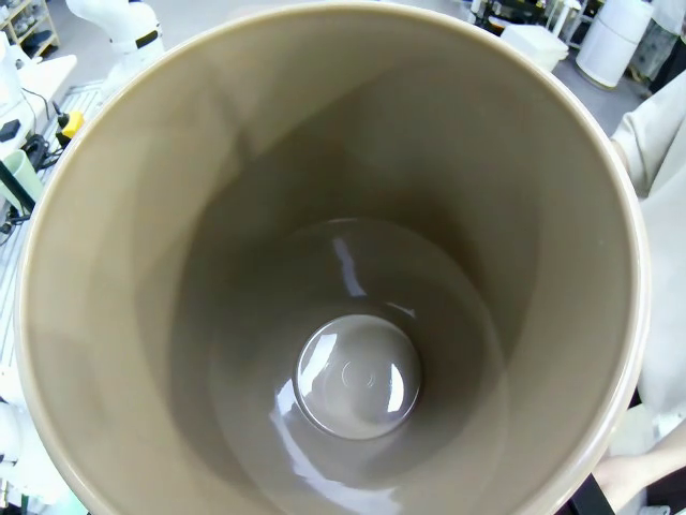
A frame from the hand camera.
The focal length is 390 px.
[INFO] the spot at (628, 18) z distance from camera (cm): 177
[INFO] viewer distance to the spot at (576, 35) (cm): 254
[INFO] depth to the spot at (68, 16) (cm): 254
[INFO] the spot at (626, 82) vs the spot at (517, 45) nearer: spot at (517, 45)
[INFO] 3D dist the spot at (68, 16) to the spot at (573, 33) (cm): 476
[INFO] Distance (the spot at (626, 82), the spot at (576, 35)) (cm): 60
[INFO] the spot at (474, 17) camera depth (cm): 250
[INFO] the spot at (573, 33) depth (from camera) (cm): 253
